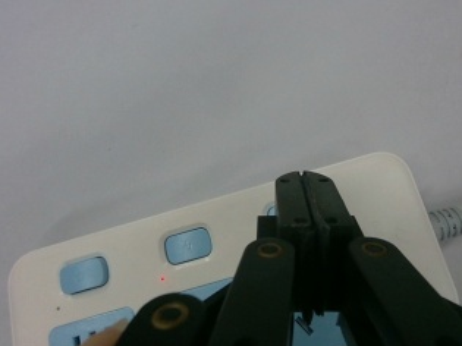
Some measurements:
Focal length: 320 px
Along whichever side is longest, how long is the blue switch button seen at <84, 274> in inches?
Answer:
0.7 inches
